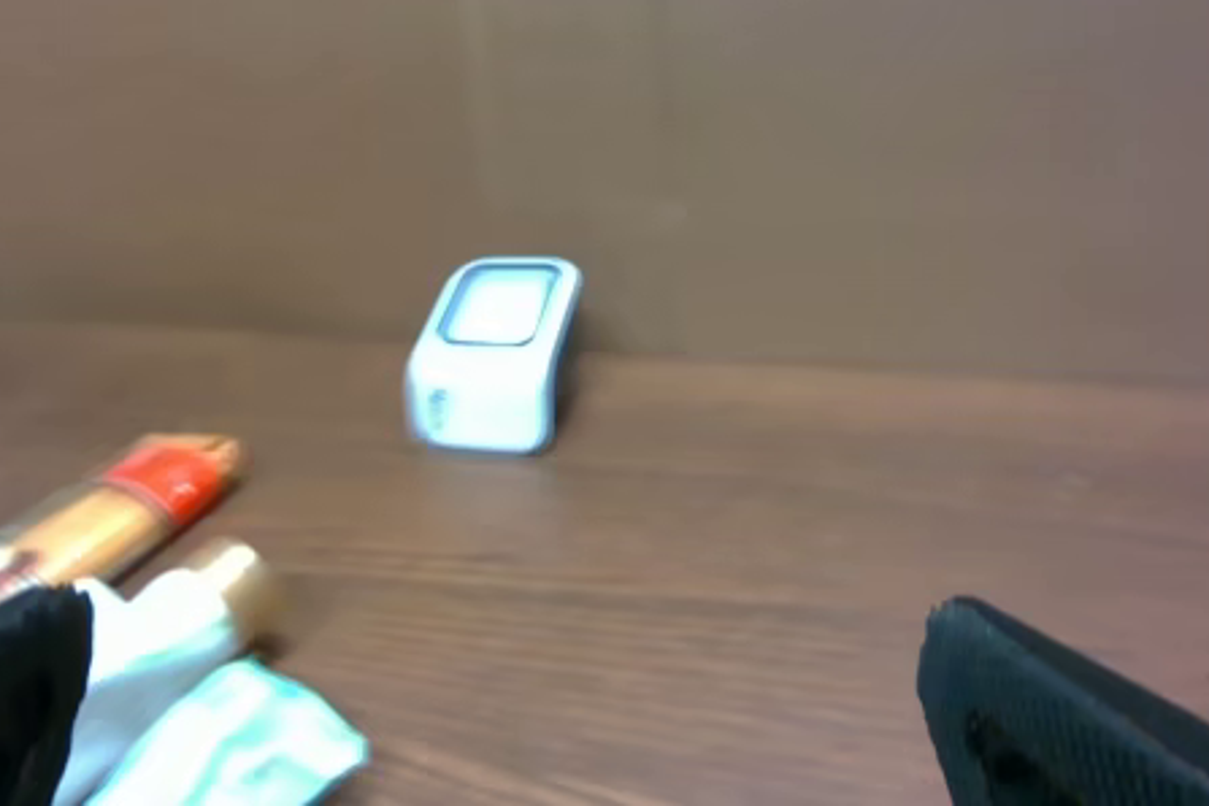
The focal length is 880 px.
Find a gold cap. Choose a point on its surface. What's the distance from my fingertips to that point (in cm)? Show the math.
Where the fingertips would meet: pixel (504, 637), depth ≈ 9.5 cm
Gold cap: pixel (228, 563), depth ≈ 39.0 cm
Forward = object depth − fingertip depth = 39.0 − 9.5 = 29.5 cm
Right of the fingertips ≈ -12.3 cm
Down from the fingertips ≈ 7.6 cm
Distance = √(forward² + right² + down²) = √(29.5² + (-12.3)² + 7.6²) = 32.9 cm
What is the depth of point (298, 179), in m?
0.747
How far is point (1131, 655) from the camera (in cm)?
35.2
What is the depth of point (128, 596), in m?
0.457
